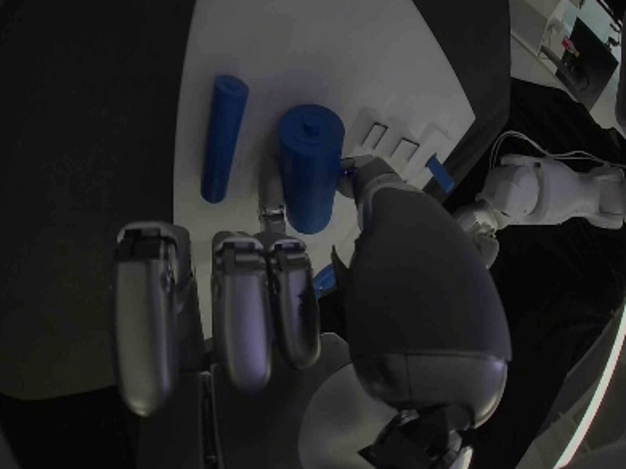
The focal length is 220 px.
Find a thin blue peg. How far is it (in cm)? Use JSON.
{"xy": [225, 135], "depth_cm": 8.0}
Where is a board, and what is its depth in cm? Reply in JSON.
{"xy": [312, 2], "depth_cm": 7.6}
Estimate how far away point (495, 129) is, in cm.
45.6
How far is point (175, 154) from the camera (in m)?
0.088
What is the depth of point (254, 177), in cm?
12.7
